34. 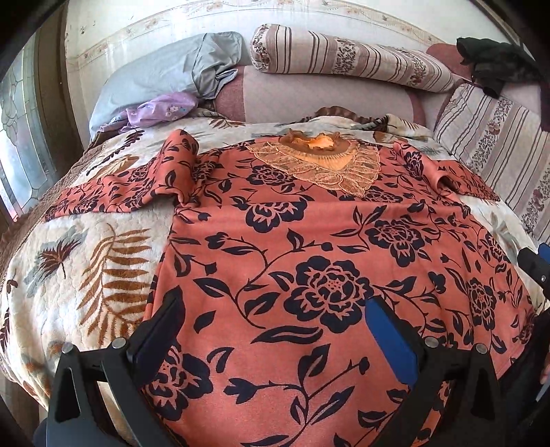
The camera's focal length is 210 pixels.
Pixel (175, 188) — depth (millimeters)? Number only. 221
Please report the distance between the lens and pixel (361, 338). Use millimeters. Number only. 131
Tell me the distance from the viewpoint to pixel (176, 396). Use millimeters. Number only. 101
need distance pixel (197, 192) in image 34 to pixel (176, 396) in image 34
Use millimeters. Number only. 232
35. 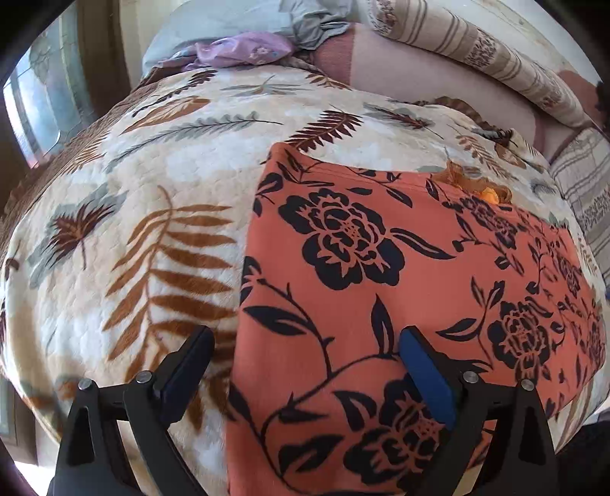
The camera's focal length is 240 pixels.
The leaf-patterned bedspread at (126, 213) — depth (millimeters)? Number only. 157
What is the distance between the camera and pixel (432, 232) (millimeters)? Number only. 150
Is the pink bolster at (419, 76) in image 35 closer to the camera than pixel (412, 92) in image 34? yes
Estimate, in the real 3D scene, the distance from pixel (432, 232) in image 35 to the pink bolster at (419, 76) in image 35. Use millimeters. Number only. 524
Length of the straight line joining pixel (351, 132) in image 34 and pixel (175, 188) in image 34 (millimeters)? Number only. 482
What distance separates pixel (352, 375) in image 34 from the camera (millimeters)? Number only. 113
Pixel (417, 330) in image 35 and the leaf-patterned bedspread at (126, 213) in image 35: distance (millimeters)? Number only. 228
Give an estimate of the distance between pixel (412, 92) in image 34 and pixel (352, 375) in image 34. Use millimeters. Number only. 940
